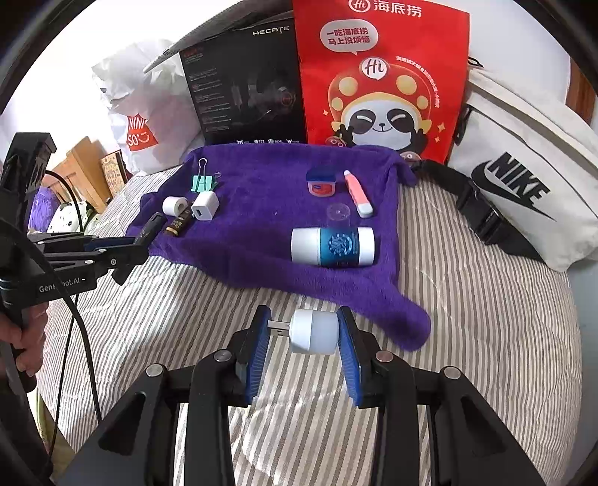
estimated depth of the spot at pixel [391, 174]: 259 mm.
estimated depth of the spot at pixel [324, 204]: 278 mm.
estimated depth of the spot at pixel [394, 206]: 226 mm.
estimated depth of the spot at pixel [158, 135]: 319 mm.
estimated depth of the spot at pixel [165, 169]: 411 mm.
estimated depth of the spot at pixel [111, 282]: 246 mm.
